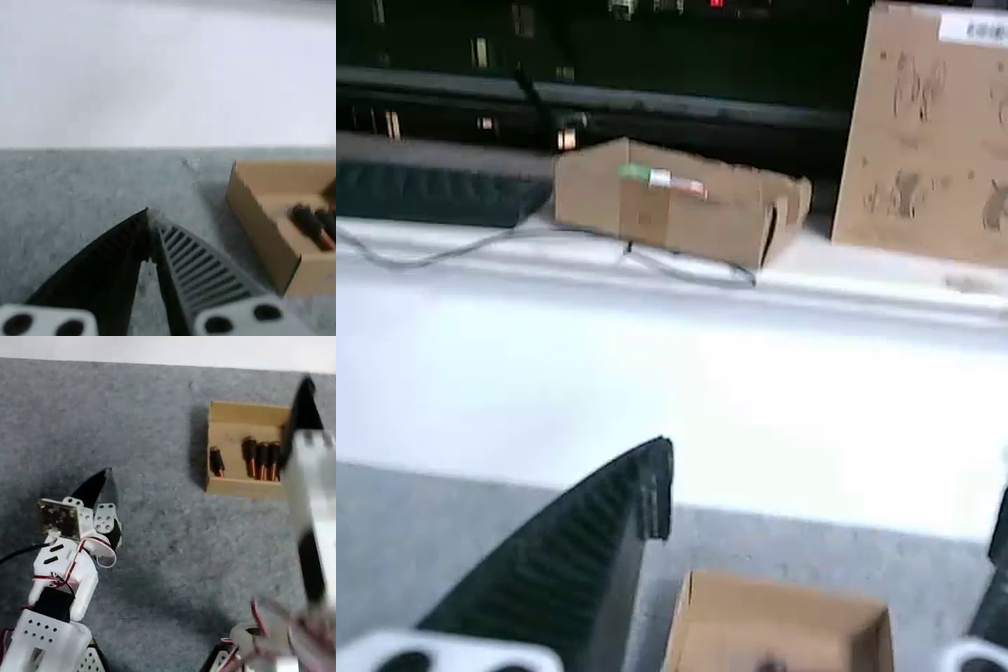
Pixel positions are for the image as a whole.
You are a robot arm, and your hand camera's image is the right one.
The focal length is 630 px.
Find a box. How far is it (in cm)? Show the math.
Pixel: (778, 619)
Opposite edges: (671, 621), (890, 621)
Span in the image = 890 - 671 = 219 px
Physical span ≈ 16.5 cm
Depth = focal length × physical span / span in the image = 630 × 16.5 / 219 = 47.5 cm
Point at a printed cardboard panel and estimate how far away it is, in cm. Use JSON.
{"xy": [987, 133], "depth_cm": 48.4}
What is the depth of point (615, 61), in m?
0.715
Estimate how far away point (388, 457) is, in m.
0.641
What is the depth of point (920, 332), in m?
0.536
